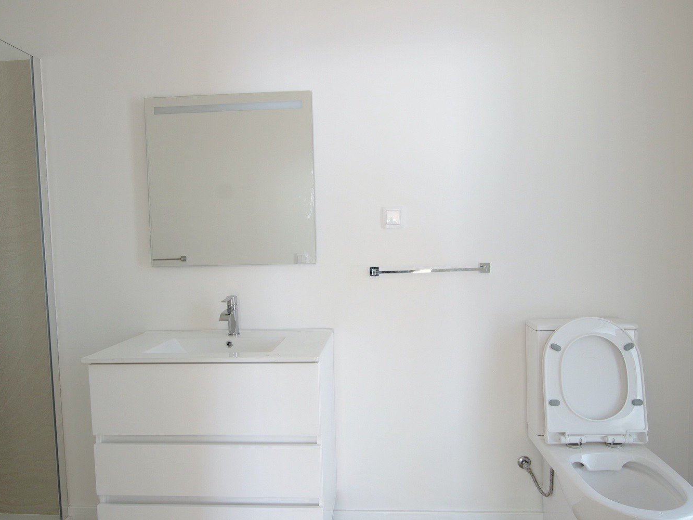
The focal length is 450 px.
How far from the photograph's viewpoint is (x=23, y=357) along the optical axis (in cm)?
193

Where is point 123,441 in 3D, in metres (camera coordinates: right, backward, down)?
(-0.82, -1.65, 0.67)

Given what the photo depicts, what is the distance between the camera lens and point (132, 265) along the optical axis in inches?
80.2

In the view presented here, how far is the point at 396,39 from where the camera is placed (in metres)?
1.90

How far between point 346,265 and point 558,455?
1.10 meters

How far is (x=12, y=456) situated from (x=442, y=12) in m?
2.59

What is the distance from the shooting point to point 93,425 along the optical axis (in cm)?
162

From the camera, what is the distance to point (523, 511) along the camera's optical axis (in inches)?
77.1

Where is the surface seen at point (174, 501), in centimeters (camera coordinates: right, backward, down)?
(-62, -164, 88)

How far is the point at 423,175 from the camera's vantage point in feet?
6.32

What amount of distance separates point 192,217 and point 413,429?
135cm

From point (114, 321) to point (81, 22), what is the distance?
1328 millimetres

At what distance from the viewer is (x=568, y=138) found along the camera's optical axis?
6.16 feet

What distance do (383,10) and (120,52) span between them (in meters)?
1.16

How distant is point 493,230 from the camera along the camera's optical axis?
192 cm

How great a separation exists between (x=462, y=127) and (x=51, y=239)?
190 cm

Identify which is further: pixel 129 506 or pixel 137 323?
pixel 137 323

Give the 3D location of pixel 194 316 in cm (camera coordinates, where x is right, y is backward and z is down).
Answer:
(-69, -203, 25)

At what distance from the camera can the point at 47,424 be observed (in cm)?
201

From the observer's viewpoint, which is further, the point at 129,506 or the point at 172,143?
the point at 172,143

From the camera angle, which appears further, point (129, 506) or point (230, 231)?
point (230, 231)
